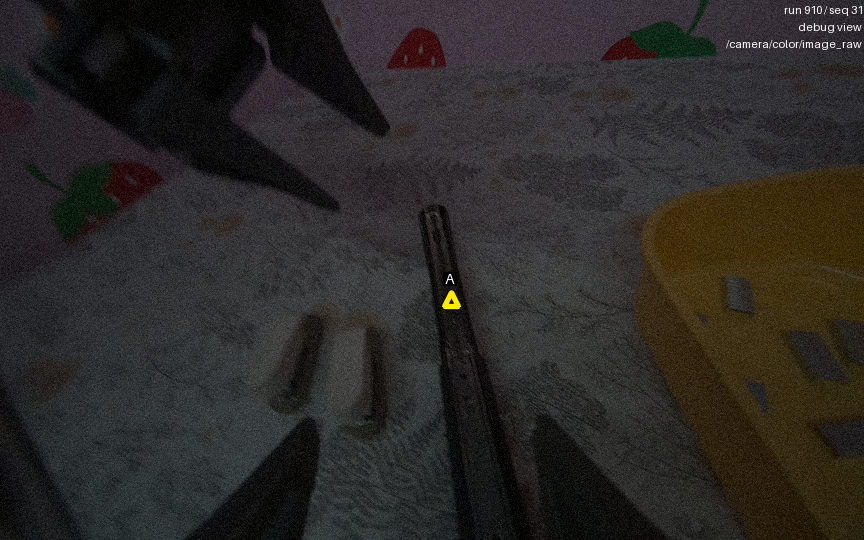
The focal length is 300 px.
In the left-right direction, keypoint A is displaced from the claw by 0.019 m right.
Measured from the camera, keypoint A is 0.210 m away.
